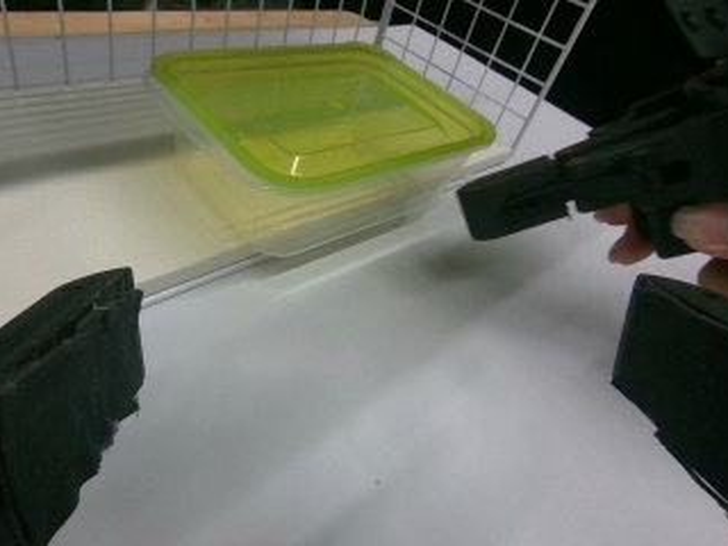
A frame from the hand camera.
Operator: What's the distance from my viewpoint to pixel (x=112, y=242)? Tell me briefly.
Robot: Estimated at 198 mm.
Operator: What's the distance from my viewpoint to pixel (x=531, y=178)? Tell me briefly.
Robot: Estimated at 199 mm.
Operator: What's the distance from my viewpoint to pixel (x=542, y=117)? Tell me briefly.
Robot: Estimated at 478 mm.
Operator: What's the distance from my viewpoint to pixel (x=597, y=478)? Tell me briefly.
Robot: Estimated at 206 mm.
Operator: What's the distance from my viewpoint to pixel (x=387, y=235)? Tell me briefly.
Robot: Estimated at 281 mm.
Operator: What's the distance from my viewpoint to pixel (x=503, y=458)? Tell me briefly.
Robot: Estimated at 199 mm.
Operator: Along the viewing direction, how far away is pixel (x=183, y=371)? Tell me briefly.
Robot: Close to 182 mm.
